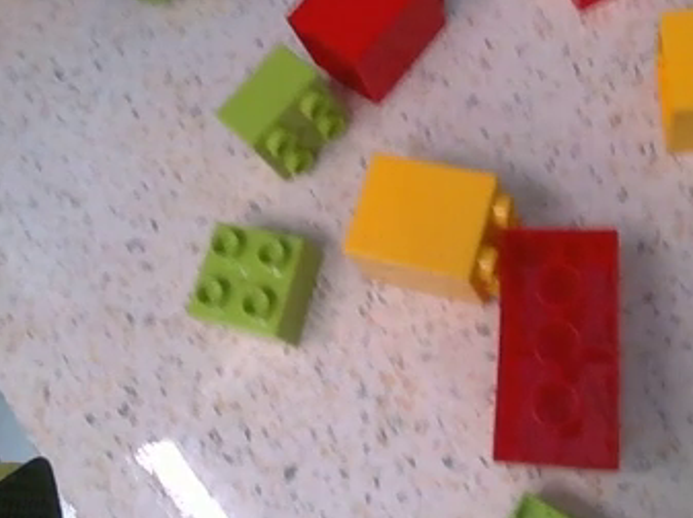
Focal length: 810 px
<question>If the gripper were directly over the long red brick seen at (558,342) but should be over the yellow brick seen at (426,225), which way should it shift to correct the error, right or left?
1) left
2) right</question>
<answer>1</answer>
<question>If a hook dragged the long red brick seen at (558,342) horizontally until it lined up with the picture's centre, would it move left or right?
1) right
2) left</question>
<answer>2</answer>
<question>With pixel rows counted downward from the top edge, which has the smaller row number, the yellow brick seen at (426,225) or the long red brick seen at (558,342)?
1) the yellow brick
2) the long red brick</question>
<answer>1</answer>
